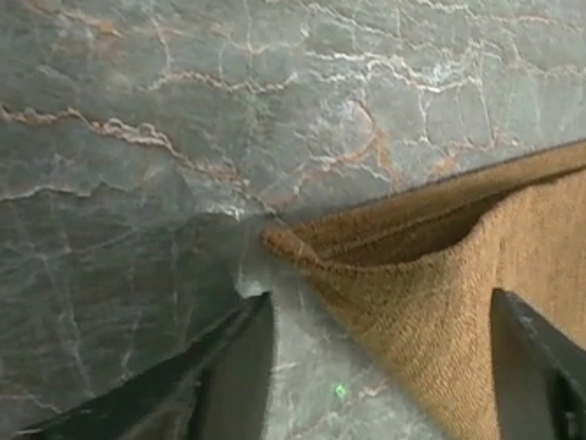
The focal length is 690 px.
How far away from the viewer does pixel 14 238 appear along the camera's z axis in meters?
0.12

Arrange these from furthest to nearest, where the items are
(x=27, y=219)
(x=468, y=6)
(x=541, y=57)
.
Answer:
(x=541, y=57)
(x=468, y=6)
(x=27, y=219)

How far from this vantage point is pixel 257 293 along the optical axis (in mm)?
156

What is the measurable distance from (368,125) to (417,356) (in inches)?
2.45

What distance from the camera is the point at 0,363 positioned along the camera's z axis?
0.12m

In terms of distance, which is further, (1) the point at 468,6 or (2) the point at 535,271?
(2) the point at 535,271

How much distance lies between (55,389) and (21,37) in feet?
0.20

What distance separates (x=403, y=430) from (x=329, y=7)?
12.1 cm

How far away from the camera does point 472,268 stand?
19.3 cm

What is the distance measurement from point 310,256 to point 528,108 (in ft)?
0.35

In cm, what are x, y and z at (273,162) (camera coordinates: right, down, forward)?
(-0.4, -1.3, 15.4)

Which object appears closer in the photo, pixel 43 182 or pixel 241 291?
pixel 43 182

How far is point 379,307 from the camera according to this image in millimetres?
168

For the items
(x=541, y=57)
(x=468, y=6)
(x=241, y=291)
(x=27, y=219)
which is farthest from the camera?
(x=541, y=57)

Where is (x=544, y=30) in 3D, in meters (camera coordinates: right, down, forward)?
(0.083, -0.063, 0.219)

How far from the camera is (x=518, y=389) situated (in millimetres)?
109

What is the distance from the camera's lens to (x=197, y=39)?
0.14 metres

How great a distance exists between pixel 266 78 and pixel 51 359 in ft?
0.23

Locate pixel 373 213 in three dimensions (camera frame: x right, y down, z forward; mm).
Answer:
(21, -2, 177)

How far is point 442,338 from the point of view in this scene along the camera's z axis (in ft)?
0.60

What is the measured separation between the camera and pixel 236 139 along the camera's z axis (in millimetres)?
147

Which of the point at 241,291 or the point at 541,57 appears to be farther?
the point at 541,57

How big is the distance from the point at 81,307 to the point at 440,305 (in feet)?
0.30
